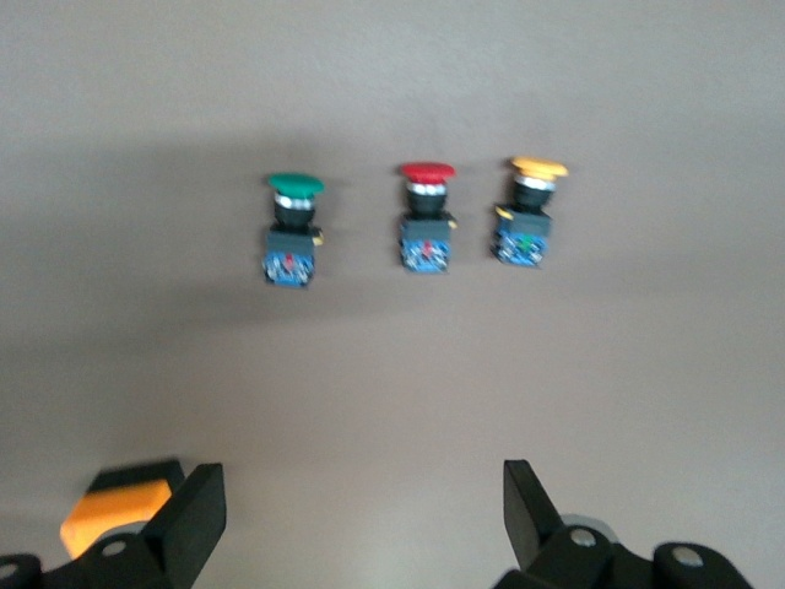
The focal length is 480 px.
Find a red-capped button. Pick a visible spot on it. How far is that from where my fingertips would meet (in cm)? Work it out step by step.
Where the fingertips would meet: at (364, 469), depth ≈ 16.4 cm
Red-capped button: at (421, 172), depth ≈ 32.9 cm
Forward = object depth − fingertip depth = 32.9 − 16.4 = 16.5 cm
Right of the fingertips ≈ 2.9 cm
Down from the fingertips ≈ -14.6 cm
Total distance = √(forward² + right² + down²) = √(16.5² + 2.9² + (-14.6)²) = 22.2 cm
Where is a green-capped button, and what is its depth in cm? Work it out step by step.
Position in the image: (290, 184)
Edge pixels: (270, 184), (322, 188)
Apparent size = √((322 − 270)² + (188 − 184)²) = 52 px
Real size ≈ 3.5 cm
Depth = focal length × real size ÷ apparent size = 480 × 3.5 ÷ 52 = 32.3 cm
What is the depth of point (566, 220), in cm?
38.3
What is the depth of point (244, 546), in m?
0.467
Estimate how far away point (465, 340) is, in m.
0.411
